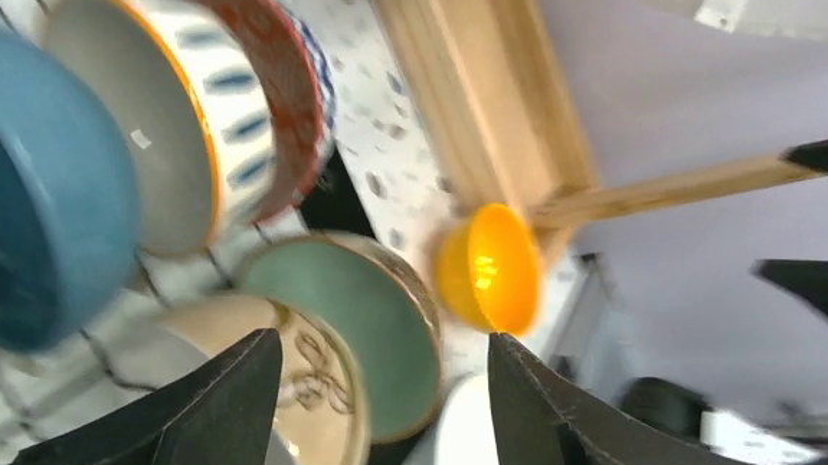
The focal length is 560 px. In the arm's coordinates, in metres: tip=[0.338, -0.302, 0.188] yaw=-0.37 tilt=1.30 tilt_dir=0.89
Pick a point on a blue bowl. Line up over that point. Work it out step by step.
Blue bowl: pixel (38, 166)
Going straight down, the gripper lands at: (109, 379)
Offset right in the picture ≈ -0.072 m
Offset up in the picture ≈ 0.043 m
Picture right, in the arm's axes = (cos(yaw), sin(yaw)) = (cos(-0.37), sin(-0.37)) = (0.932, -0.362)
Picture up, in the arm's axes = (-sin(yaw), cos(yaw)) = (0.362, 0.932)
Move = offset right × picture right + offset up × picture up = -0.072 × (0.932, -0.362) + 0.043 × (0.362, 0.932) = (-0.052, 0.066) m
Target = tip + move = (0.338, -0.302) + (-0.052, 0.066) = (0.286, -0.236) m
Length of the move = √((-0.052)² + 0.066²) = 0.084 m
Already lined up (within 0.02 m)? 0.084 ≥ 0.02, so no
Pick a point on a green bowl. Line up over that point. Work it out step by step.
Green bowl: pixel (307, 272)
Going straight down, the gripper lands at: (109, 379)
Offset right in the picture ≈ 0.052 m
Offset up in the picture ≈ 0.049 m
Picture right, in the arm's axes = (cos(yaw), sin(yaw)) = (cos(-0.37), sin(-0.37)) = (0.932, -0.362)
Picture up, in the arm's axes = (-sin(yaw), cos(yaw)) = (0.362, 0.932)
Move = offset right × picture right + offset up × picture up = 0.052 × (0.932, -0.362) + 0.049 × (0.362, 0.932) = (0.066, 0.027) m
Target = tip + move = (0.338, -0.302) + (0.066, 0.027) = (0.404, -0.275) m
Length of the move = √(0.066² + 0.027²) = 0.071 m
Already lined up (within 0.02 m)? 0.071 ≥ 0.02, so no
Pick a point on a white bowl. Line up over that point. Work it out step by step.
White bowl: pixel (169, 71)
Going straight down, the gripper lands at: (109, 379)
Offset right in the picture ≈ -0.042 m (measured in the arm's xy plane; from this camera angle, the point appears right of the landing spot)
Offset up in the picture ≈ 0.091 m
Picture right, in the arm's axes = (cos(yaw), sin(yaw)) = (cos(-0.37), sin(-0.37)) = (0.932, -0.362)
Picture up, in the arm's axes = (-sin(yaw), cos(yaw)) = (0.362, 0.932)
Move = offset right × picture right + offset up × picture up = -0.042 × (0.932, -0.362) + 0.091 × (0.362, 0.932) = (-0.006, 0.100) m
Target = tip + move = (0.338, -0.302) + (-0.006, 0.100) = (0.332, -0.202) m
Length of the move = √((-0.006)² + 0.100²) = 0.100 m
Already lined up (within 0.02 m)? 0.100 ≥ 0.02, so no
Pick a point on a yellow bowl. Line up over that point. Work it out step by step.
Yellow bowl: pixel (488, 267)
Going straight down, the gripper lands at: (109, 379)
Offset right in the picture ≈ 0.298 m
Offset up in the picture ≈ 0.119 m
Picture right, in the arm's axes = (cos(yaw), sin(yaw)) = (cos(-0.37), sin(-0.37)) = (0.932, -0.362)
Picture up, in the arm's axes = (-sin(yaw), cos(yaw)) = (0.362, 0.932)
Move = offset right × picture right + offset up × picture up = 0.298 × (0.932, -0.362) + 0.119 × (0.362, 0.932) = (0.321, 0.003) m
Target = tip + move = (0.338, -0.302) + (0.321, 0.003) = (0.659, -0.299) m
Length of the move = √(0.321² + 0.003²) = 0.321 m
Already lined up (within 0.02 m)? 0.321 ≥ 0.02, so no
